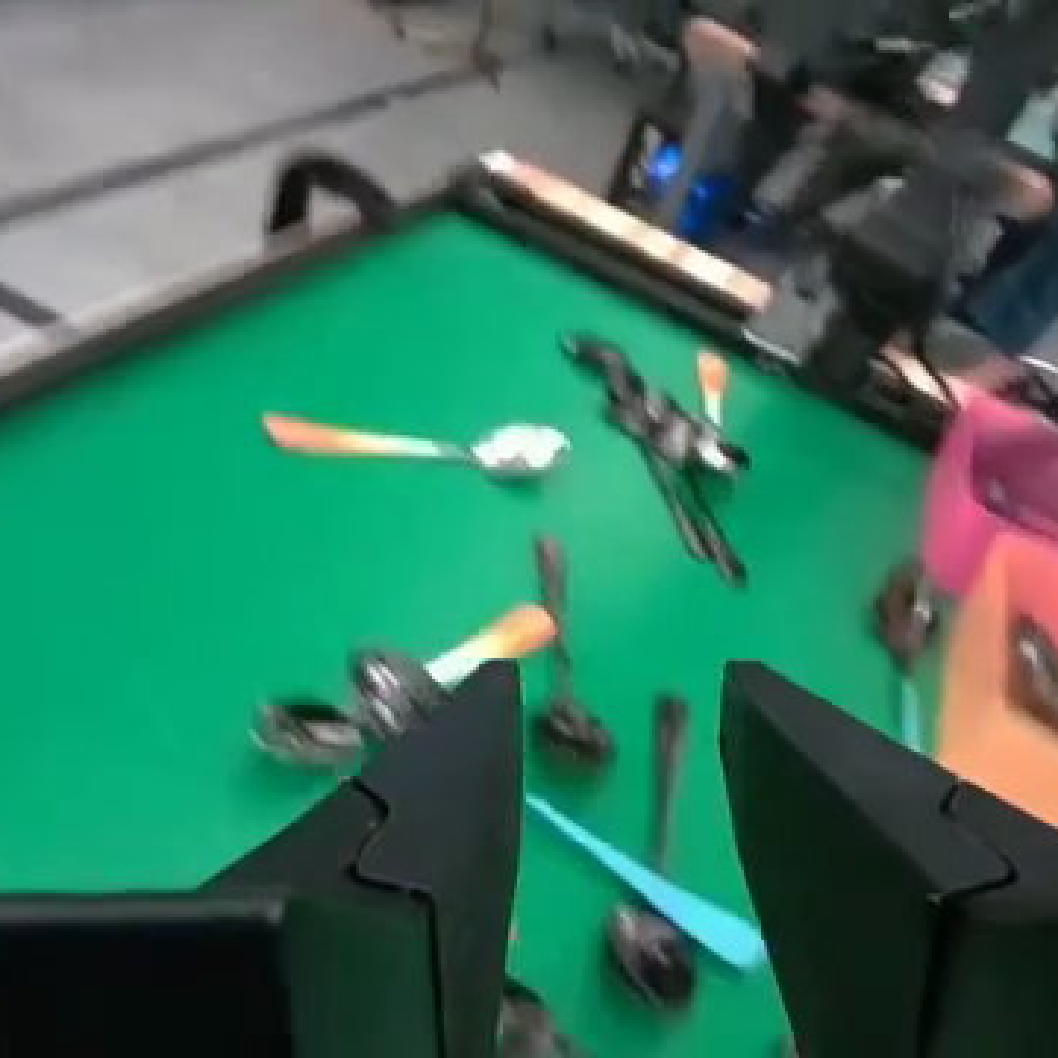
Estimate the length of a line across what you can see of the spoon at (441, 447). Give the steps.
Physical size ≈ 16.8 cm
Endpoints: (273, 442), (564, 452)
Size in the image = √((564 - 273)² + (452 - 442)²) = 291 px
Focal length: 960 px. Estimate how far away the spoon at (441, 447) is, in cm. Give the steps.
Depth = focal length · physical size / size in the image = 960 · 16.8 / 291 = 55.4 cm
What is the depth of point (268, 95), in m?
2.996
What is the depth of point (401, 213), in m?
0.750
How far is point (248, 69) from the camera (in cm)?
310.5
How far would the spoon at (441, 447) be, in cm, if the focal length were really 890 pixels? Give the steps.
Depth = focal length · physical size / size in the image = 890 · 16.8 / 291 = 51.4 cm
